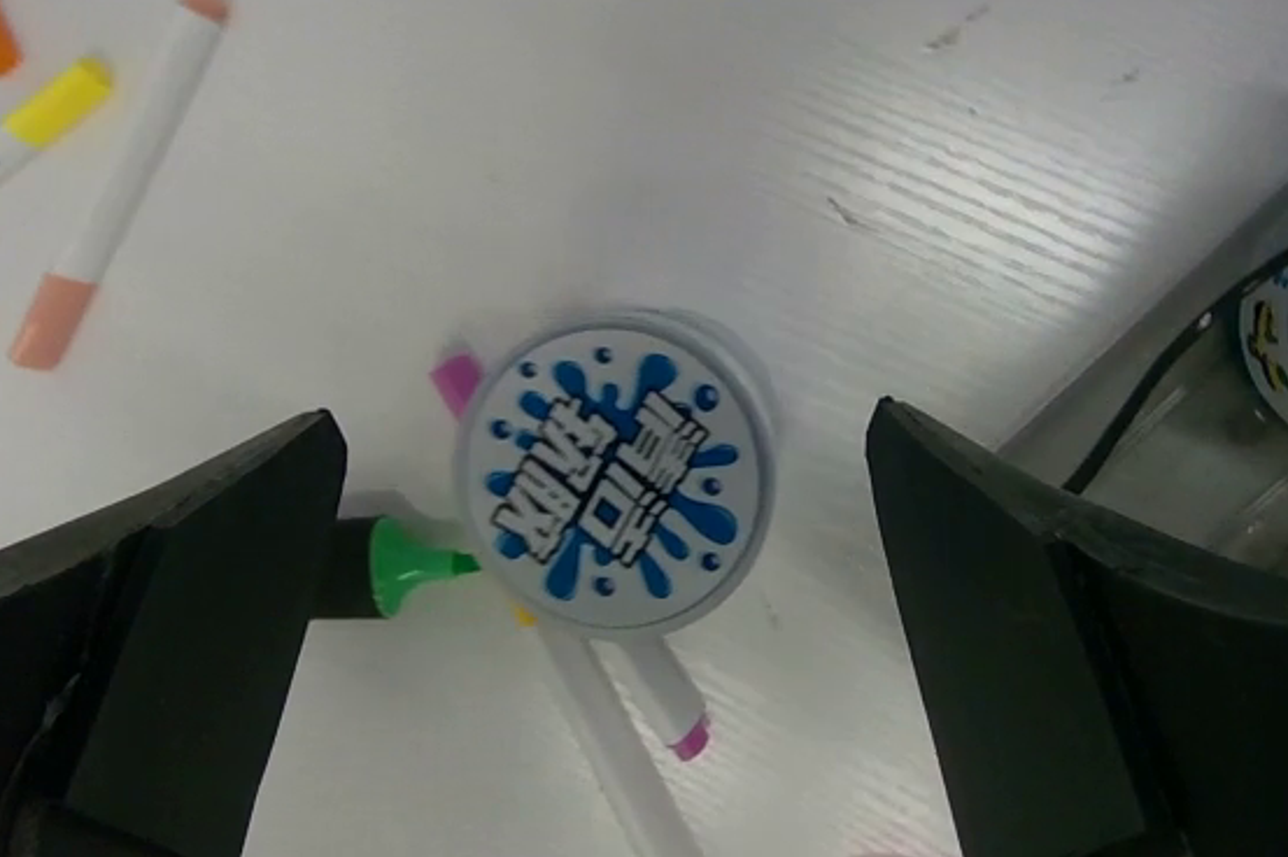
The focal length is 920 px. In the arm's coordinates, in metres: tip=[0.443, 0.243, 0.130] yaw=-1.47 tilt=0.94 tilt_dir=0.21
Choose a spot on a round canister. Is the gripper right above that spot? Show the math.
Round canister: pixel (613, 452)
Where the gripper would land: (631, 415)
Gap right in the image: about -0.003 m
Gap up in the image: about -0.007 m
Image right, in the arm's axes = (cos(yaw), sin(yaw)) = (cos(-1.47), sin(-1.47)) = (0.101, -0.995)
Image up, in the arm's axes = (-sin(yaw), cos(yaw)) = (0.995, 0.101)
Move = gap right * image right + gap up * image up = -0.003 * (0.101, -0.995) + (-0.007) * (0.995, 0.101) = (-0.007, 0.002) m
Goal = tip + move = (0.443, 0.243) + (-0.007, 0.002) = (0.436, 0.245) m
Distance to move = sqrt((-0.007)^2 + 0.002^2) = 0.007 m
Lined up (within 0.02 m)? 0.007 < 0.02, so yes
